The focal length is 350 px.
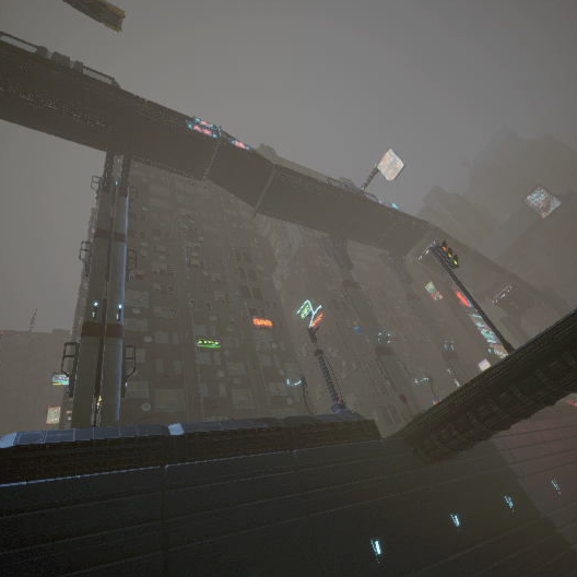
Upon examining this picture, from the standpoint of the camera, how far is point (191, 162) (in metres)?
35.5

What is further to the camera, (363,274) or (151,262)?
(363,274)

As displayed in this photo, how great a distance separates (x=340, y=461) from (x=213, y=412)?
41.5ft

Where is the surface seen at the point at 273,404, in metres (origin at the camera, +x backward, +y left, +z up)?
(-29.92, 1.24, -10.06)

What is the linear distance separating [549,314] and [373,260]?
28.8 metres

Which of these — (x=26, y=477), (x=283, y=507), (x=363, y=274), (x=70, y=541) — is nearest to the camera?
(x=70, y=541)

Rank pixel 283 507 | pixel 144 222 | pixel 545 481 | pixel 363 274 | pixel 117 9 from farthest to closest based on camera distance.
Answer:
pixel 363 274
pixel 144 222
pixel 117 9
pixel 545 481
pixel 283 507

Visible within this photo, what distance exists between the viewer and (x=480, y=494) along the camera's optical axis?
20.6m

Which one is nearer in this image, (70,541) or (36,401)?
(70,541)

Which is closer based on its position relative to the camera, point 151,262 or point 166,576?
point 166,576

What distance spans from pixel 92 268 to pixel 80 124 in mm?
14744

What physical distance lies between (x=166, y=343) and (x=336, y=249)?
72.0 ft

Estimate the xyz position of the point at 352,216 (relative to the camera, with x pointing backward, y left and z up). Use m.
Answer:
(-42.13, -7.74, 8.58)

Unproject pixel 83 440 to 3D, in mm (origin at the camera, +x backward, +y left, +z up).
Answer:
(-13558, 7879, -5886)

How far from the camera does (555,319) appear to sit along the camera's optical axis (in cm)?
5369

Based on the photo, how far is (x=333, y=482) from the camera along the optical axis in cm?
1657

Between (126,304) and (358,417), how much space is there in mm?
21523

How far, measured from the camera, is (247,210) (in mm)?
54296

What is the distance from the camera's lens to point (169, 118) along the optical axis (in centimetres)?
3248

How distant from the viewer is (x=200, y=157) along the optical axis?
119 ft

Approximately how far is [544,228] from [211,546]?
8231 cm

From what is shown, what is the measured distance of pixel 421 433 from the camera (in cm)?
1952

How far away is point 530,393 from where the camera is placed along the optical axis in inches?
612
